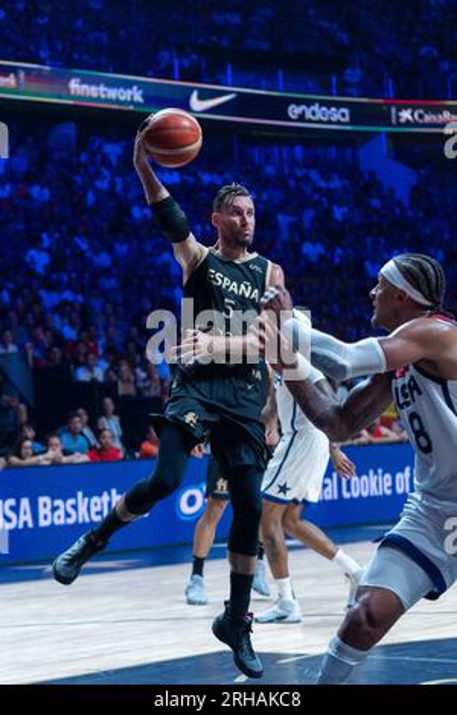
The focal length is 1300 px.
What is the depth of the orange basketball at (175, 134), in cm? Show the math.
Endpoints: (141, 138), (202, 138)
Physical size ≈ 30.9 cm
Apparent size = 202 - 141 = 61 px
Depth = focal length · physical size / apparent size = 1300 · 30.9 / 61 = 658.5 cm
